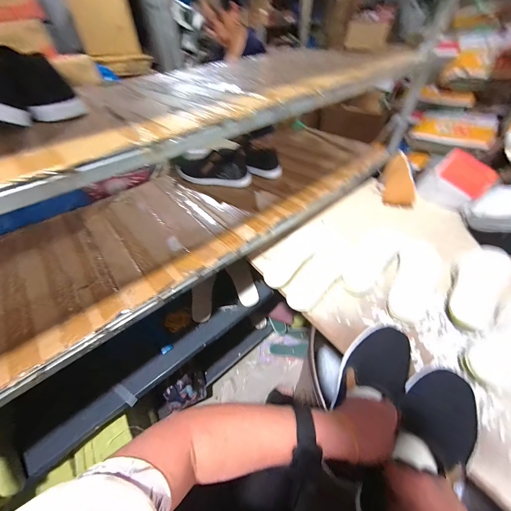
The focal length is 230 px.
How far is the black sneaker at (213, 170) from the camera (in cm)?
76.0
